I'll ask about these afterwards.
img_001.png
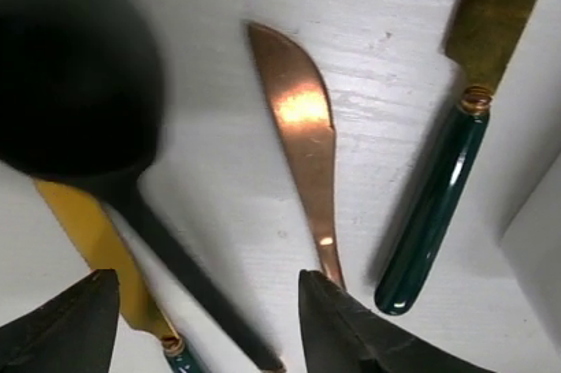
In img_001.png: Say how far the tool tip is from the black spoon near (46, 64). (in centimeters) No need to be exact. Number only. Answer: 7
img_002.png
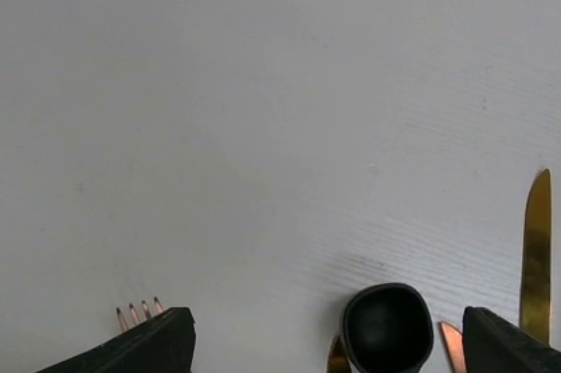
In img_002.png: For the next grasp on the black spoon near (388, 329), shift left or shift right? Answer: right
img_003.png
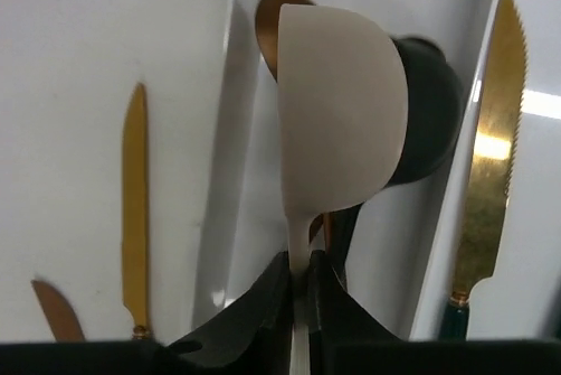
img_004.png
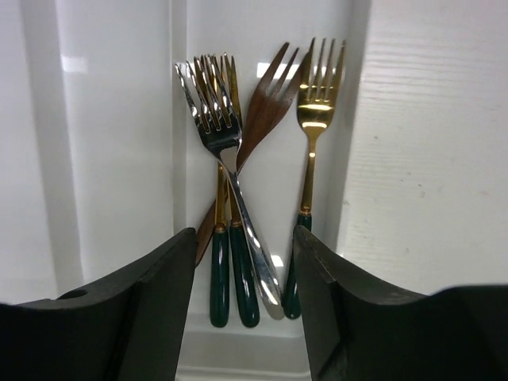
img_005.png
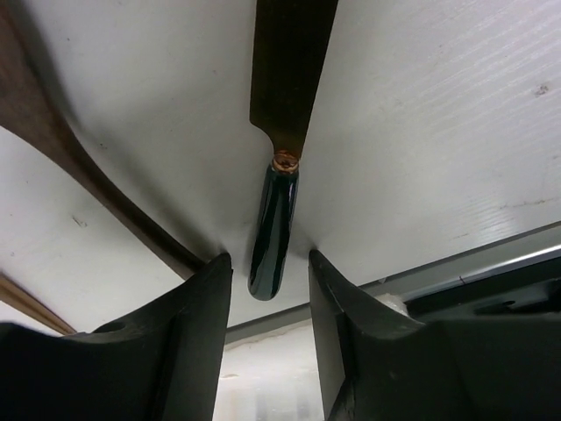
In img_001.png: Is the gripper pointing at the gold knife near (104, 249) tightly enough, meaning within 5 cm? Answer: yes
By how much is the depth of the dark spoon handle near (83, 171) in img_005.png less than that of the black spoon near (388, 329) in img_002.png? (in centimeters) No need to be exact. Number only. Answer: 17
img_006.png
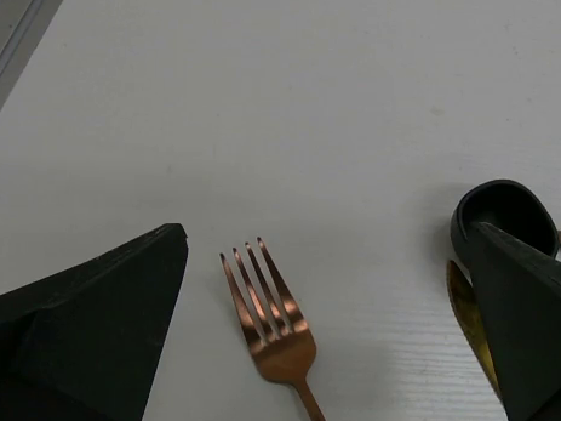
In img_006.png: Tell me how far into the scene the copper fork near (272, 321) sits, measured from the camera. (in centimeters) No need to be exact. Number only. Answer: 21
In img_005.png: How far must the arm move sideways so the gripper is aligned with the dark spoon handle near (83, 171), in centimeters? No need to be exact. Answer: left: 5
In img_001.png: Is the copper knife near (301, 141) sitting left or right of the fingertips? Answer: right
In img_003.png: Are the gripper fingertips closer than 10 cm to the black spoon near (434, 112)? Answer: yes
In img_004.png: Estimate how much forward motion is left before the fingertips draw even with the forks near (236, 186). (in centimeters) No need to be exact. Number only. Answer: 6
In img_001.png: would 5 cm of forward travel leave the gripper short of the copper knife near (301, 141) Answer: no
